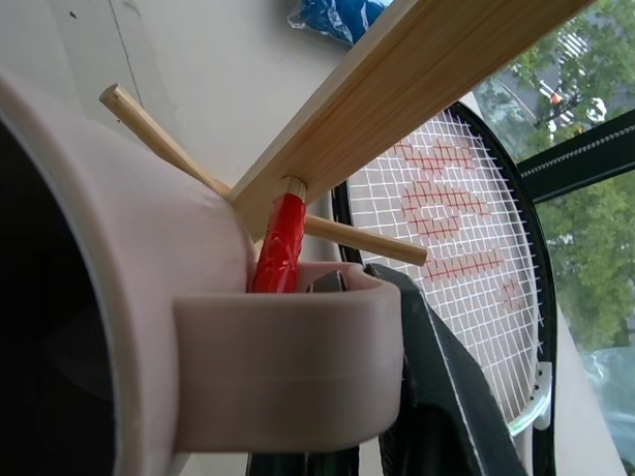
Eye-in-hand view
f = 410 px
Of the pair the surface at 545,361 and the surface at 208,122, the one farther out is the surface at 545,361.
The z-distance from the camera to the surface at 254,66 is thirty-three centimetres.
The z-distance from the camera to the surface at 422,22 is eight centimetres.
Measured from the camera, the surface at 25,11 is twenty-five centimetres away.
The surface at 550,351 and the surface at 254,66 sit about thirty-six centimetres from each other.
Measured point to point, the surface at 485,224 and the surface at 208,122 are twenty-seven centimetres apart.
